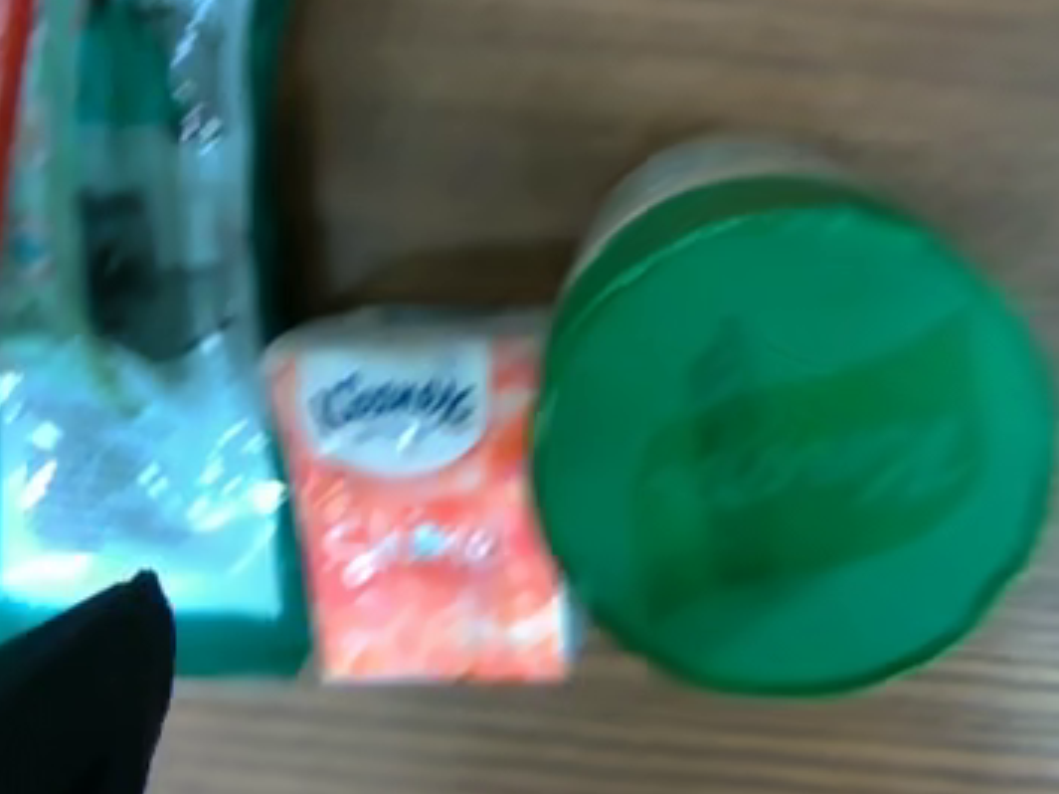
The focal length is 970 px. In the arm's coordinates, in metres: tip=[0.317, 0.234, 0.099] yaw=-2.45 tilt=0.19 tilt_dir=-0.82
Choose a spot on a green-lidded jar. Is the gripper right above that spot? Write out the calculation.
Green-lidded jar: at (794, 431)
Spot straight below the gripper: (639, 514)
Error right in the picture ≈ 0.020 m
Error up in the picture ≈ 0.011 m
Picture right, in the arm's axes = (cos(yaw), sin(yaw)) = (cos(-2.45), sin(-2.45)) = (-0.770, -0.638)
Picture up, in the arm's axes = (-sin(yaw), cos(yaw)) = (0.638, -0.770)
Move = error right · picture right + error up · picture up = 0.020 · (-0.770, -0.638) + 0.011 · (0.638, -0.770) = (-0.008, -0.021) m
Goal = tip + move = (0.317, 0.234) + (-0.008, -0.021) = (0.309, 0.213) m
Length of the move = √((-0.008)² + (-0.021)²) = 0.022 m
Lined up (within 0.02 m)? 0.022 ≥ 0.02, so no
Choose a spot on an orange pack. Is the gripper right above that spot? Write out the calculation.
Orange pack: at (419, 499)
Spot straight below the gripper: (639, 514)
Error right in the picture ≈ -0.042 m
Error up in the picture ≈ -0.027 m
Picture right, in the arm's axes = (cos(yaw), sin(yaw)) = (cos(-2.45), sin(-2.45)) = (-0.770, -0.638)
Picture up, in the arm's axes = (-sin(yaw), cos(yaw)) = (0.638, -0.770)
Move = error right · picture right + error up · picture up = -0.042 · (-0.770, -0.638) + (-0.027) · (0.638, -0.770) = (0.015, 0.048) m
Goal = tip + move = (0.317, 0.234) + (0.015, 0.048) = (0.332, 0.282) m
Length of the move = √(0.015² + 0.048²) = 0.050 m
Lined up (within 0.02 m)? 0.050 ≥ 0.02, so no
